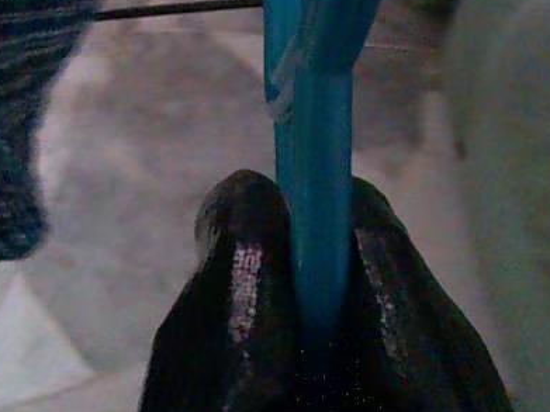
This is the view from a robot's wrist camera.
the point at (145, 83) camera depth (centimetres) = 83.5
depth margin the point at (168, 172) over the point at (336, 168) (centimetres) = 71.9
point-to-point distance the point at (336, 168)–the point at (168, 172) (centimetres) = 73.7
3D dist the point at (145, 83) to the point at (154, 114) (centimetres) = 5.6
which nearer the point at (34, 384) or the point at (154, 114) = point at (34, 384)
